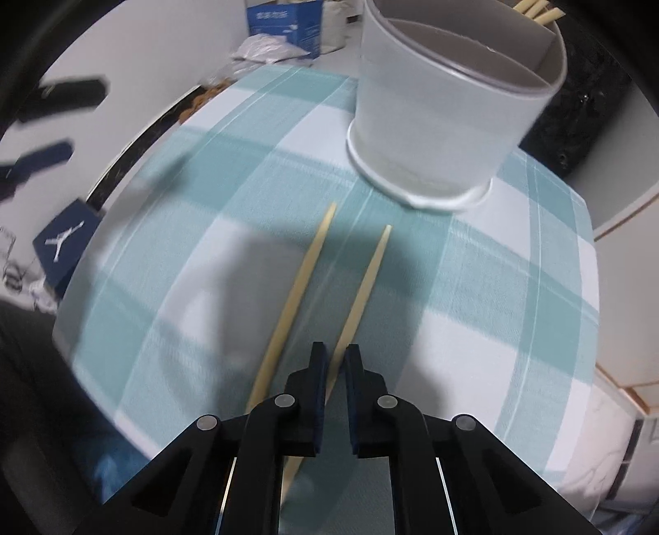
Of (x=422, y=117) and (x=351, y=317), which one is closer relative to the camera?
(x=422, y=117)

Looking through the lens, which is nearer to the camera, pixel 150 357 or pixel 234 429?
pixel 234 429

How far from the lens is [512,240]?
157mm

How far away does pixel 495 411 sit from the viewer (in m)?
0.118

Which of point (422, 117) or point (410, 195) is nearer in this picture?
point (422, 117)

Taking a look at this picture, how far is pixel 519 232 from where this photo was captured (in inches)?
6.31

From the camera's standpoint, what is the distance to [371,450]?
0.206 ft

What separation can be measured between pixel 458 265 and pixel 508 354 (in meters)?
0.067

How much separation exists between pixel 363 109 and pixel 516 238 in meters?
0.144

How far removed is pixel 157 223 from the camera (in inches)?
5.55

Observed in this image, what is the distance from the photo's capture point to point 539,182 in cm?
18.4

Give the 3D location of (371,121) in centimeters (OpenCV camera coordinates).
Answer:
(2.0, -9.5, 12.4)

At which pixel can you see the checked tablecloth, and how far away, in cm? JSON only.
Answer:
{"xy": [494, 296], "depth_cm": 14.1}

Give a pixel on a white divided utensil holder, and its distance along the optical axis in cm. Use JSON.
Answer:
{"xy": [453, 119], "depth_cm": 8.8}

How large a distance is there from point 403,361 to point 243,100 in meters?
0.265

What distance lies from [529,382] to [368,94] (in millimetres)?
204

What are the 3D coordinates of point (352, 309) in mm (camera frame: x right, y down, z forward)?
(8, 12, 133)

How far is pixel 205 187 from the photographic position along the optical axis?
15.2cm

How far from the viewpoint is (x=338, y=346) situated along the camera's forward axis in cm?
12.7
